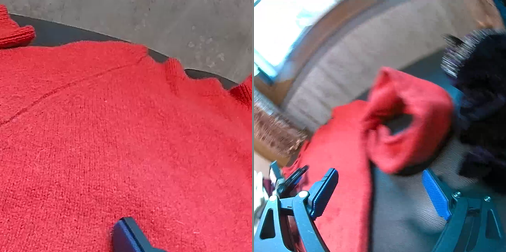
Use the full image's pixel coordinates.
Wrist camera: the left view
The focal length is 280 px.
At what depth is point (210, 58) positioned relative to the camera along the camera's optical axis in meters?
0.55

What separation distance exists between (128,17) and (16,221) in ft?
1.54

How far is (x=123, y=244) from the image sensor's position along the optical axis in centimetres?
9.9

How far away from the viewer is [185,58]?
21.81 inches

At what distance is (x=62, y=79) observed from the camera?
0.18 meters

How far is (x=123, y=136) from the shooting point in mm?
161

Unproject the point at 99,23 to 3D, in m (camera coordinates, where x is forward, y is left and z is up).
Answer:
(0.509, 0.041, 0.192)

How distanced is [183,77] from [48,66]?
0.410 feet

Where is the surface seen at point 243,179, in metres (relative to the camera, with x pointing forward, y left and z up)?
(0.175, -0.080, -0.033)

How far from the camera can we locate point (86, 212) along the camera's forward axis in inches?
4.52

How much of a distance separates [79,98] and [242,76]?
1.625 ft

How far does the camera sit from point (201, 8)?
0.49 m

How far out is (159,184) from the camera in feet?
0.47

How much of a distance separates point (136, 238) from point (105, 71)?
0.14 meters

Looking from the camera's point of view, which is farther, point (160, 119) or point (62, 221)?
point (160, 119)

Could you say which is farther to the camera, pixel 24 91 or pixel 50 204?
pixel 24 91

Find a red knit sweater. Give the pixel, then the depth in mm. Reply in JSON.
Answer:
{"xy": [33, 143], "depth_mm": 132}

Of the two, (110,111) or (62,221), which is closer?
(62,221)
